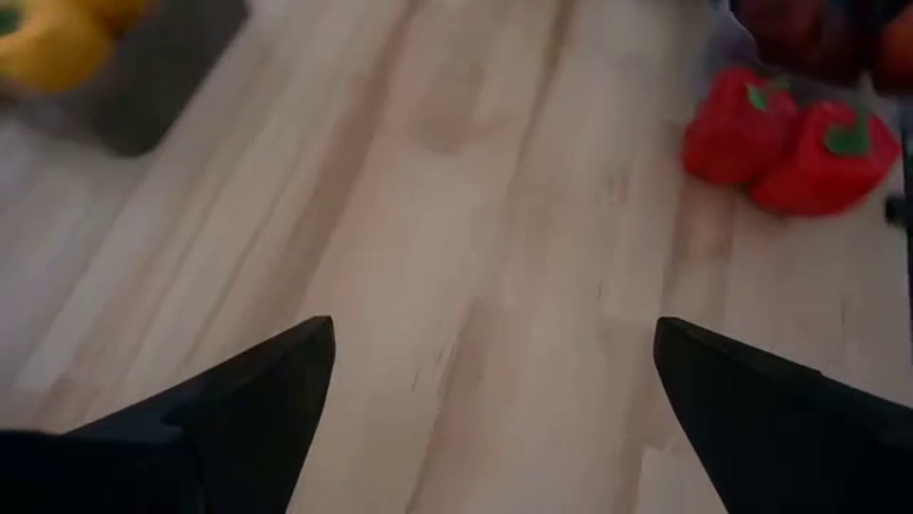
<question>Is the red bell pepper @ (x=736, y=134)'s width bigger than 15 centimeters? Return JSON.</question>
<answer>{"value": false}</answer>
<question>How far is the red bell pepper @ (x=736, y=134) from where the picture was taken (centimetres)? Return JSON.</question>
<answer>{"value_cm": 32.7}</answer>
